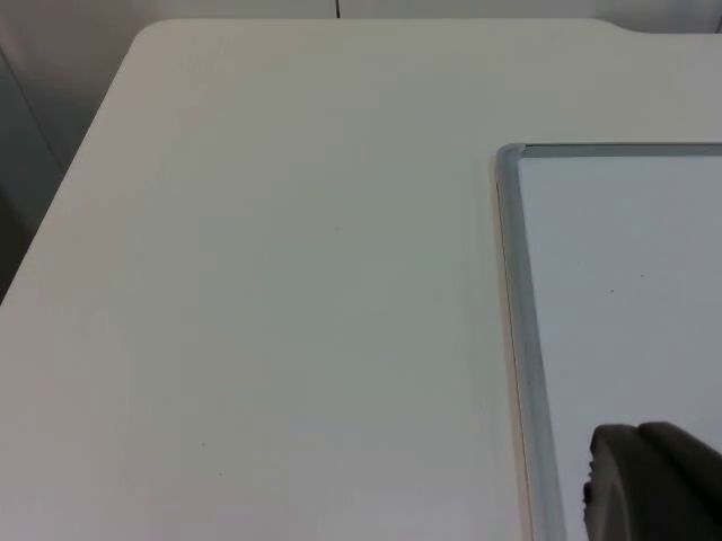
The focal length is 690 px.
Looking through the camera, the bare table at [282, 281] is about 51.1 cm away.
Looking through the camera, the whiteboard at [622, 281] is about 50.3 cm away.
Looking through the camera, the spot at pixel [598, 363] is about 45.7 cm away.
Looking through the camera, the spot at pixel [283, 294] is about 50.2 cm away.
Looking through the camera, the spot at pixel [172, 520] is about 39.4 cm away.
